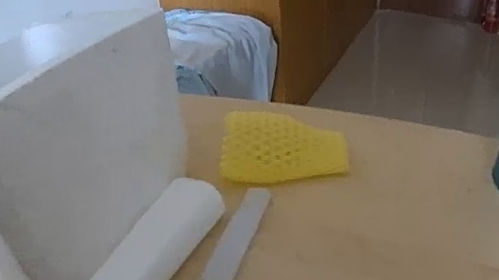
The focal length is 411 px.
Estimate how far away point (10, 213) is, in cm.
18.9
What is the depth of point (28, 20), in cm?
108.8
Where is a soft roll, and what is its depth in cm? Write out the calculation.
Pixel: (157, 244)
Endpoints: (131, 229), (179, 268)
Span in the image = √((179 − 131)² + (268 − 229)²) = 62 px
Real span ≈ 4.3 cm
Depth = focal length × real span / span in the image = 411 × 4.3 / 62 = 28.5 cm
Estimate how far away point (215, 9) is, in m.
1.620
